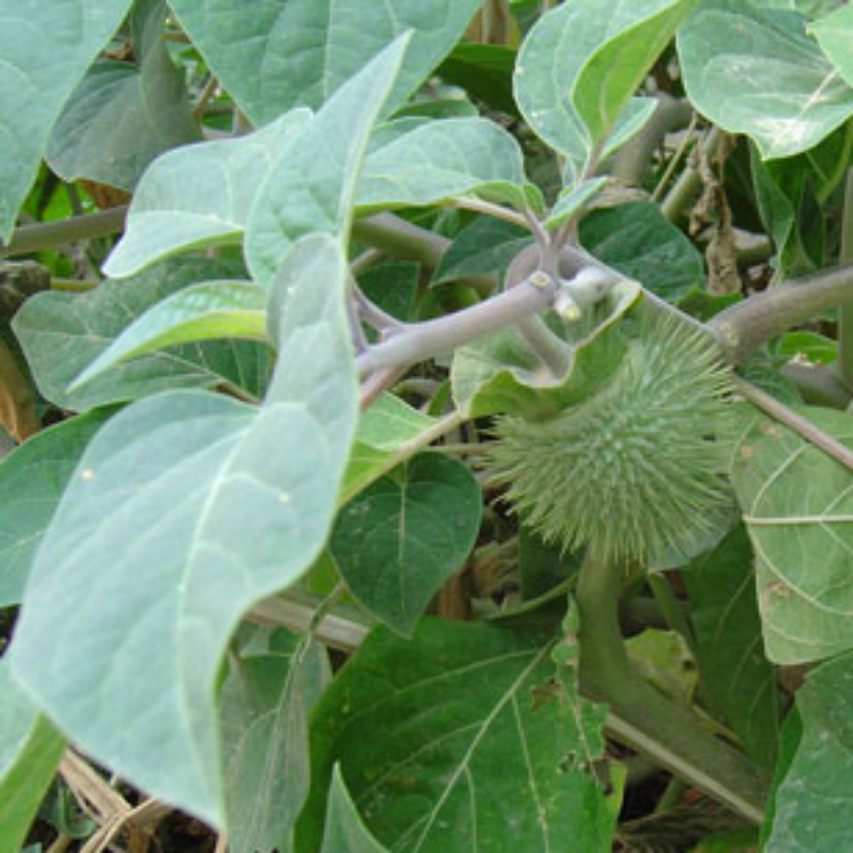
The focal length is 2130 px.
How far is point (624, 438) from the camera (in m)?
0.369
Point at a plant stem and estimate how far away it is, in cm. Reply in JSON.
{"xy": [846, 286], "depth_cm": 41.3}
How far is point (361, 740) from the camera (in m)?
0.419
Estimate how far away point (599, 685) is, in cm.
44.3
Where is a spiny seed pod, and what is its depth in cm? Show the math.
Pixel: (627, 452)
Endpoints: (541, 535), (718, 361)
Apparent size = sqrt((718 - 541)^2 + (535 - 361)^2) = 248 px
Actual size ≈ 4.4 cm
Depth = focal length * actual size / apparent size = 2130 * 4.4 / 248 = 37.8 cm
